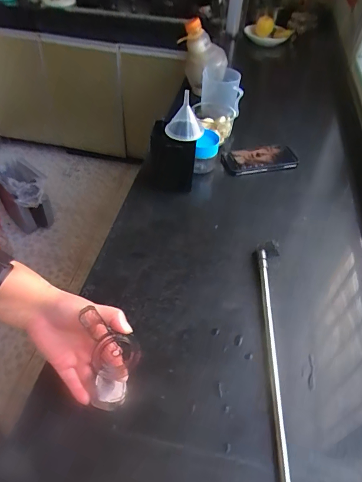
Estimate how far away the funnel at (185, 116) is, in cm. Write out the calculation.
Edges: (186, 89), (186, 141)
True size ~ 9.7 cm
Size in the image = 141 - 89 = 52 px
Focal length ~ 360 px
Depth = focal length * true size / size in the image = 360 * 9.7 / 52 = 67.2 cm
